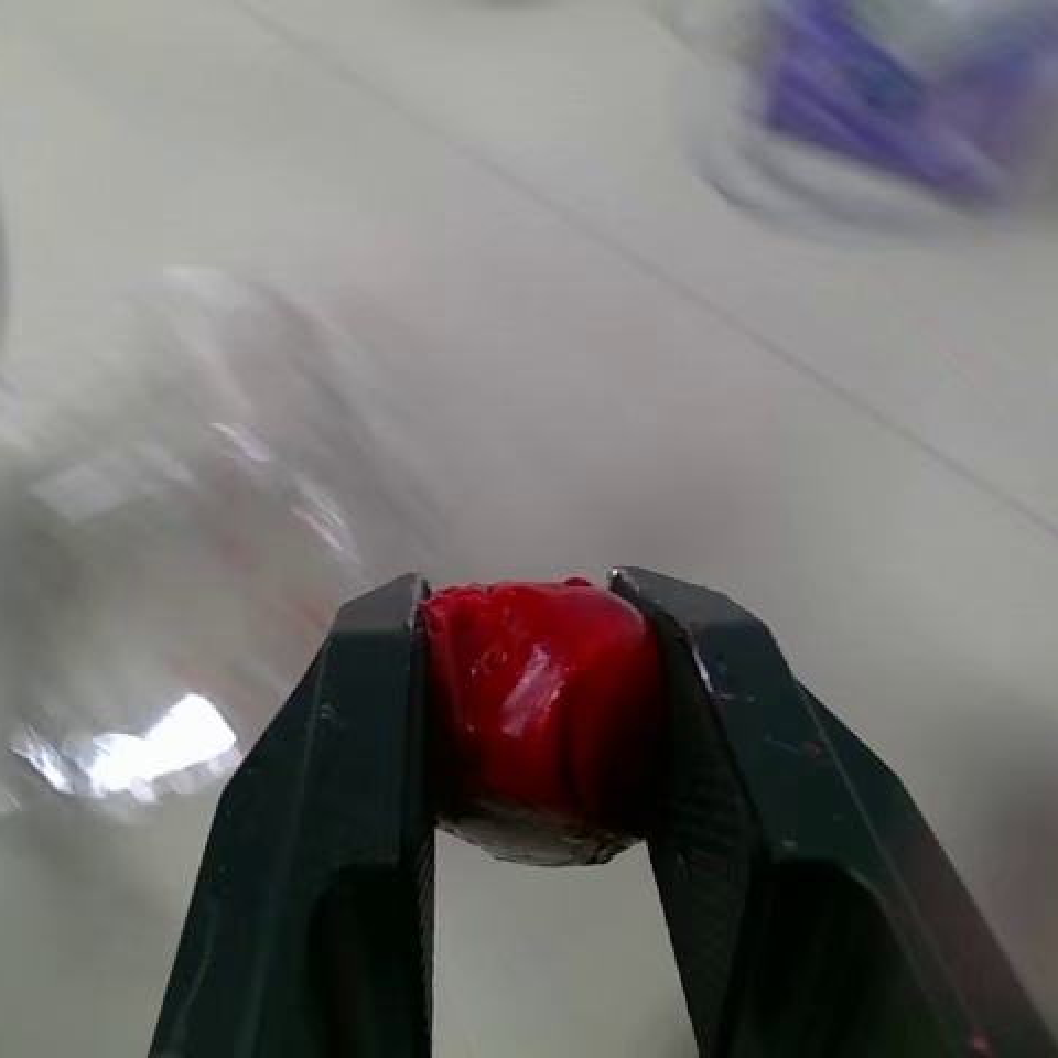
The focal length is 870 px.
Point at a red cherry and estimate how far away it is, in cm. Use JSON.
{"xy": [538, 710], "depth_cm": 7.2}
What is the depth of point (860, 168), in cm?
38.6
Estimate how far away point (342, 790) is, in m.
0.062
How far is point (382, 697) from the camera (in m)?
0.068
